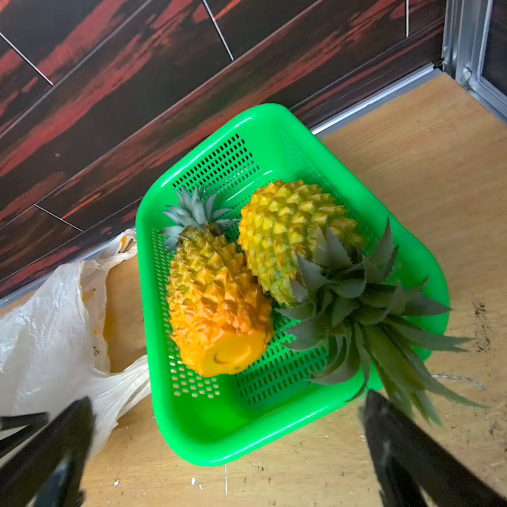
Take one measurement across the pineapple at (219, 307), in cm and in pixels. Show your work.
Physical size ≈ 21.7 cm
Edge pixels: (207, 200), (227, 373)
Apparent size = √((227 − 207)² + (373 − 200)²) = 174 px
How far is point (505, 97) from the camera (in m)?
0.37
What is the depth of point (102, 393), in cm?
36.8
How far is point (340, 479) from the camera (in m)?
0.25
